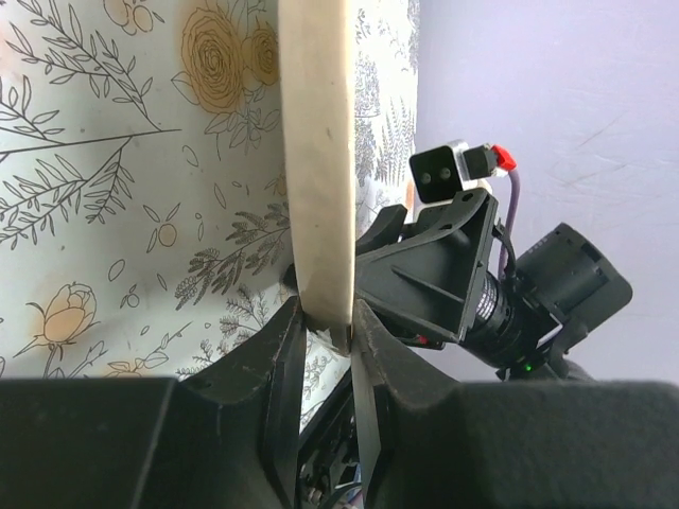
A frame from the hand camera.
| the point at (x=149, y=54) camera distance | 14.4 centimeters |
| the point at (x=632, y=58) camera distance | 44.0 centimeters |
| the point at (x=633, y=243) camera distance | 49.1 centimeters |
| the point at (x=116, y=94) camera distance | 13.5 centimeters |
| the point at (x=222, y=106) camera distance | 18.2 centimeters |
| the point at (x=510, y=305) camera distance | 29.5 centimeters |
